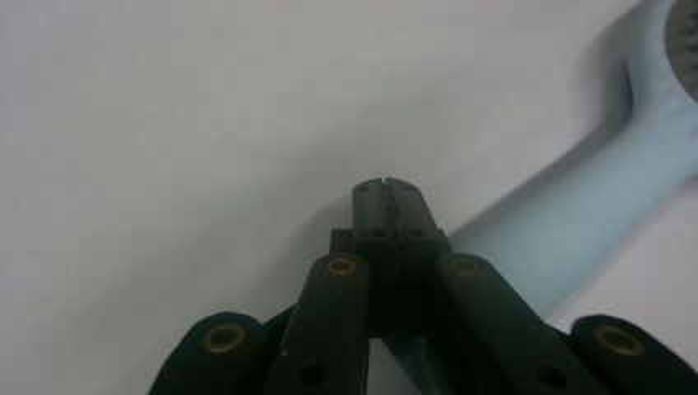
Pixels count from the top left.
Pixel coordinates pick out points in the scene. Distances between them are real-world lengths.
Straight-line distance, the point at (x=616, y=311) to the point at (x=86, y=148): 19.6cm.
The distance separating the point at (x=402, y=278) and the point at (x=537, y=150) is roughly 7.6cm.
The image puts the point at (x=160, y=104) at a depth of 14.6cm.
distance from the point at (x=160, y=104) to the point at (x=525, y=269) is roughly 14.6cm
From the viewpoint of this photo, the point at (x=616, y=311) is 10.4cm away.
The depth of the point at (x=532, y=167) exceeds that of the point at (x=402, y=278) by 4.1cm.
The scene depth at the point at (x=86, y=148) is 14.3cm.
